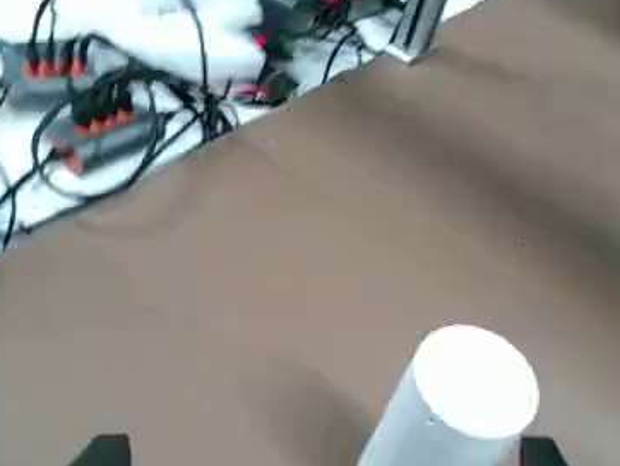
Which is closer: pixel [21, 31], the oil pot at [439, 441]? the oil pot at [439, 441]
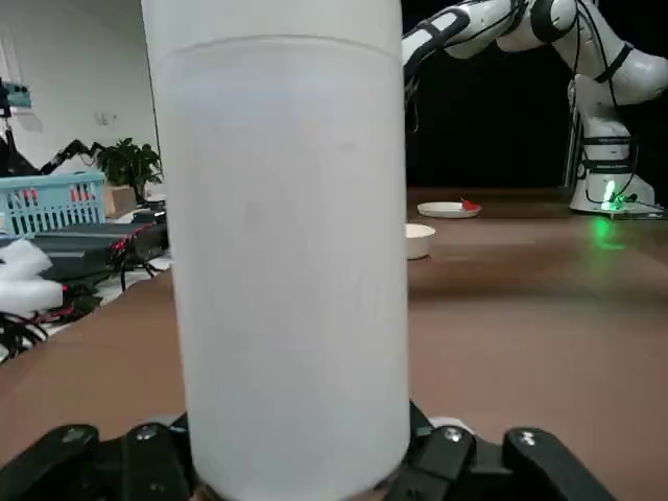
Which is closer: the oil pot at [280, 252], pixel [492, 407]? the oil pot at [280, 252]
